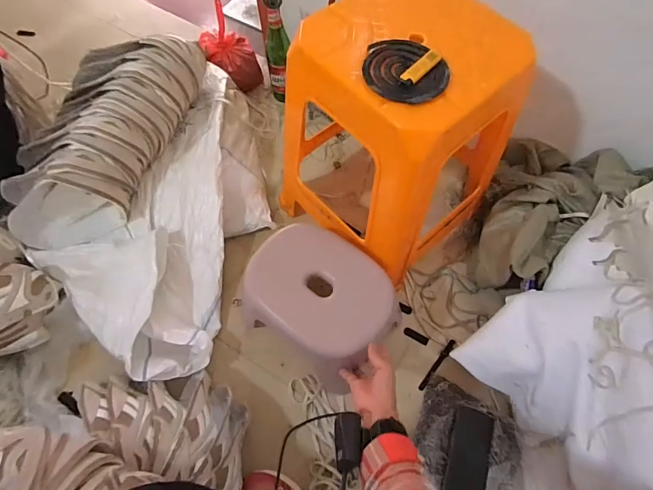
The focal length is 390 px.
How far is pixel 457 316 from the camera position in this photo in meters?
0.879

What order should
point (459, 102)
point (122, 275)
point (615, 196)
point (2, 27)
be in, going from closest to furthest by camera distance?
1. point (459, 102)
2. point (615, 196)
3. point (122, 275)
4. point (2, 27)

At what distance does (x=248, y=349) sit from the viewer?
851 mm

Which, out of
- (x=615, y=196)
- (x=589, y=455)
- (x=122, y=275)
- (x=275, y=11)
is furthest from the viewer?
(x=275, y=11)

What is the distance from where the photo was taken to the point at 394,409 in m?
0.566

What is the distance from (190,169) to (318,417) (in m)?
0.615

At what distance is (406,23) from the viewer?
597 mm

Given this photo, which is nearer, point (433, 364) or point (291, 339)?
point (291, 339)

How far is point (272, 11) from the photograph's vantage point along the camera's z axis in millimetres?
954

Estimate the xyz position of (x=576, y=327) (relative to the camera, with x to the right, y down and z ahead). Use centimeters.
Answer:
(43.0, 14.2, 64.6)

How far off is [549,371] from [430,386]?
0.780 feet

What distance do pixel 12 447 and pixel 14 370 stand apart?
373mm

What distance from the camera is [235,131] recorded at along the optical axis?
3.342 ft

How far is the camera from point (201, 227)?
89.4 cm

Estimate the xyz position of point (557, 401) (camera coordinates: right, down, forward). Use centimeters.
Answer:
(41.1, 27.8, 67.0)

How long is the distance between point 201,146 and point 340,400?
657mm

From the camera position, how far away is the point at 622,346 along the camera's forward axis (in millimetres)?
655

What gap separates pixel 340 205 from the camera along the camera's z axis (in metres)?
1.062

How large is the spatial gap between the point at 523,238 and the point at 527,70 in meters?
0.318

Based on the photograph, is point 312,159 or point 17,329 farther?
point 312,159

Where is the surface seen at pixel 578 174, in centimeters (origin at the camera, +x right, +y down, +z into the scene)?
(58.7, -16.5, 87.6)

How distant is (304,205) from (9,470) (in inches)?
24.61
